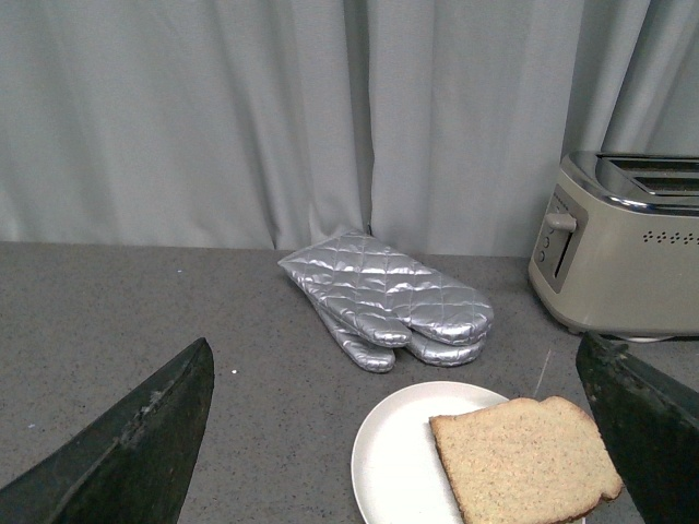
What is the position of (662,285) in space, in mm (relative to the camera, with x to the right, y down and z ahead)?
(342, 18, 471)

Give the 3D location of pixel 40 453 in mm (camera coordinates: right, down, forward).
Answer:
(-275, 165, 386)

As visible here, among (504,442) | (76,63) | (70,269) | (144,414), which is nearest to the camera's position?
(144,414)

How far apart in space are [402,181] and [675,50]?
14.32 inches

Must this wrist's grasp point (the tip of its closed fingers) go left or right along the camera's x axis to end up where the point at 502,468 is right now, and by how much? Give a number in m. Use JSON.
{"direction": "right", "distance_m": 0.119}

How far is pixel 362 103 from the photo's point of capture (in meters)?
0.58

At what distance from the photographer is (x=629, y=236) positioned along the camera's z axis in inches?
17.51

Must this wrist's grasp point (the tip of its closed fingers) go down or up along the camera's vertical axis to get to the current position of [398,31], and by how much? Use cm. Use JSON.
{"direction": "up", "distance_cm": 29.6}

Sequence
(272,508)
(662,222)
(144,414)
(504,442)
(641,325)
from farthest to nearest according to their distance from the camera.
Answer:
(641,325) → (662,222) → (504,442) → (272,508) → (144,414)

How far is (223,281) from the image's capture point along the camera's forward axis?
2.036 ft

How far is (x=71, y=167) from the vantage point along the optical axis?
0.63 m

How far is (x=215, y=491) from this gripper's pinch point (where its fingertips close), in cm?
33.1

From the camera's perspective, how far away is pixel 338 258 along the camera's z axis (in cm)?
60.9

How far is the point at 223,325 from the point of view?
0.54 metres

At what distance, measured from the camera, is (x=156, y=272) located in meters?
0.63

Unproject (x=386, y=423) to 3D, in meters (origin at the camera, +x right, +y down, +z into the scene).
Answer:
(0.036, 0.149, 0.418)

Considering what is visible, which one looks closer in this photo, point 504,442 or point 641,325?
point 504,442

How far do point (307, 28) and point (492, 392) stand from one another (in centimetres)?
45.6

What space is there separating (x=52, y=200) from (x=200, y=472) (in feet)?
1.69

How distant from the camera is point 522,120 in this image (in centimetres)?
56.1

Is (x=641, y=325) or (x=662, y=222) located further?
(x=641, y=325)

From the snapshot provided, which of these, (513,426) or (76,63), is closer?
(513,426)

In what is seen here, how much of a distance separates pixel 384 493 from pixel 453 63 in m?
0.49

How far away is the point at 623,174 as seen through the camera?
0.48 m

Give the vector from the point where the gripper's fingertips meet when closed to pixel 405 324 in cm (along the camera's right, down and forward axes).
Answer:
(5.5, 4.6, 40.2)

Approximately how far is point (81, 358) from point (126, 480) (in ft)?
1.64

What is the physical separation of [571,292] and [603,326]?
58mm
